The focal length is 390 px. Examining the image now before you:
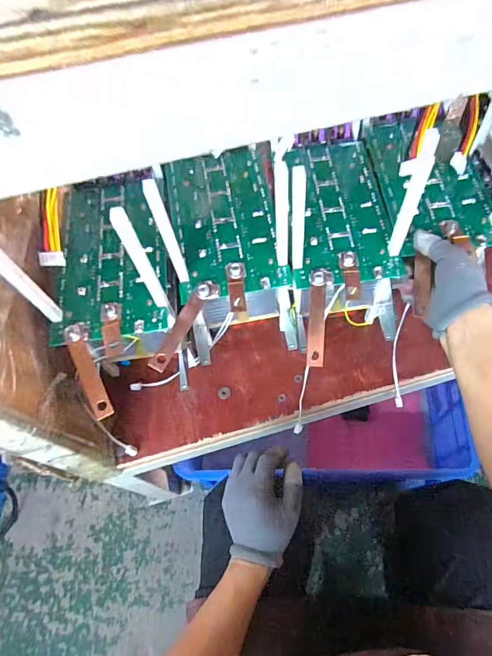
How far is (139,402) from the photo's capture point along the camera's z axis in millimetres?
582

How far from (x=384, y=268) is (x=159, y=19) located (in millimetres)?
377

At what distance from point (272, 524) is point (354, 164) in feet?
1.54

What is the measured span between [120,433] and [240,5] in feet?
1.71

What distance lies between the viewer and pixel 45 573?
898mm

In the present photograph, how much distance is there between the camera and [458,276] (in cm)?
40.2

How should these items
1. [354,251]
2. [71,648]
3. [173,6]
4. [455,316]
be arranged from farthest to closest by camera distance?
1. [71,648]
2. [354,251]
3. [455,316]
4. [173,6]

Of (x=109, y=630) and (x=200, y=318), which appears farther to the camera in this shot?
(x=109, y=630)

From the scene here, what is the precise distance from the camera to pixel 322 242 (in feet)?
1.59

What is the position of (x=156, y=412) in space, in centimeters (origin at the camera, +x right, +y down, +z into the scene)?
(-12.7, 12.4, 57.3)

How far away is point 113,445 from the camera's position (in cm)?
53.8

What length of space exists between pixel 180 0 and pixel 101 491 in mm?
1033

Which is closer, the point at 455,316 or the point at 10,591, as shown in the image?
the point at 455,316

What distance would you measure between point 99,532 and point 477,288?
94.6 centimetres

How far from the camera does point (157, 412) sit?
57.3 cm

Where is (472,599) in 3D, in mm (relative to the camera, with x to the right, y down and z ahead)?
(275, 329, 424)

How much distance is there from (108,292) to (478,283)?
0.40m

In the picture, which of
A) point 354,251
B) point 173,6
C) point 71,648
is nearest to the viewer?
point 173,6

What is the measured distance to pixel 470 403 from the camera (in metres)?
0.36

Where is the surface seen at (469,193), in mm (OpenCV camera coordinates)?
(290, -172, 504)

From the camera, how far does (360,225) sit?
0.49 m

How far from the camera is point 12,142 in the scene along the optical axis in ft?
0.52

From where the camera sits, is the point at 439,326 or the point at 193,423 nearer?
the point at 439,326
